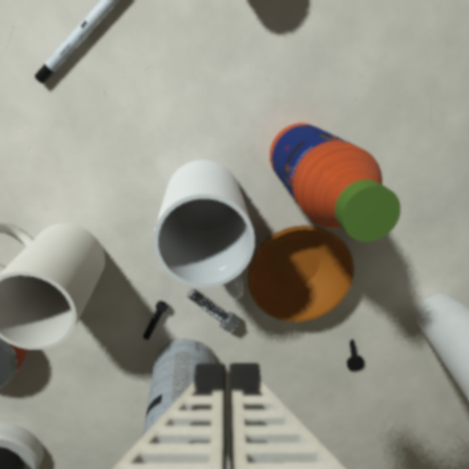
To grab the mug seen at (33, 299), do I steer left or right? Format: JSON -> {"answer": "left"}
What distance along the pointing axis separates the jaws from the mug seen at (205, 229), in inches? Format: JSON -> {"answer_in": 10}
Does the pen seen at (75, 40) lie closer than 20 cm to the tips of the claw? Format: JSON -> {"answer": false}
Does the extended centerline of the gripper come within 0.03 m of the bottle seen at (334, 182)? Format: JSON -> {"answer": false}
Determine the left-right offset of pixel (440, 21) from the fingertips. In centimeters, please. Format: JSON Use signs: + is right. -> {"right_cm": 17}
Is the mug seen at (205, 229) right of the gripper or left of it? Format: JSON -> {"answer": "left"}
